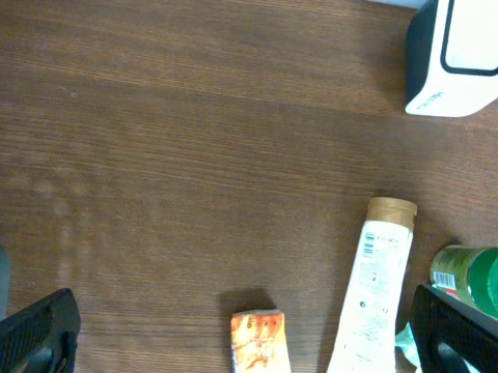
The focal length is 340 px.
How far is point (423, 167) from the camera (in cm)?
39.9
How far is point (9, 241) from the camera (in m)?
0.342
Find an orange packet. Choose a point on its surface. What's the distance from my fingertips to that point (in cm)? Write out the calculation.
Where the fingertips would meet: at (243, 306), depth ≈ 9.5 cm
Orange packet: at (260, 356), depth ≈ 32.6 cm
Ahead = object depth − fingertip depth = 32.6 − 9.5 = 23.1 cm
Right of the fingertips ≈ 1.4 cm
Down from the fingertips ≈ 13.2 cm
Straight-line distance = √(ahead² + right² + down²) = √(23.1² + 1.4² + 13.2²) = 26.6 cm
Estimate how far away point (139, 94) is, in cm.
37.7
